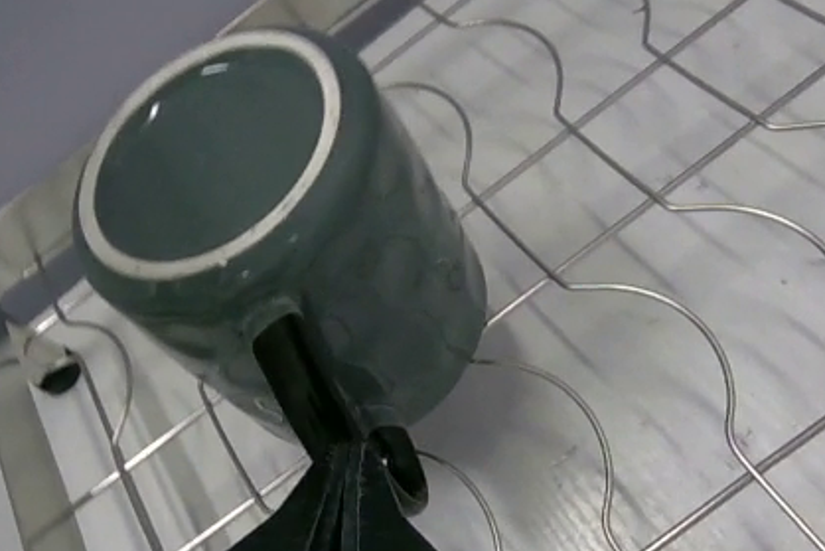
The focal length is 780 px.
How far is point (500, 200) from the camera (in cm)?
31.8
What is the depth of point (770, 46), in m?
0.299
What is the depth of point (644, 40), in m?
0.322
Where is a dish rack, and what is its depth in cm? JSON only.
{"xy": [701, 119], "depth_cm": 29.7}
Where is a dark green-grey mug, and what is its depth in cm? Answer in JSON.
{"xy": [267, 222], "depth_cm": 16.3}
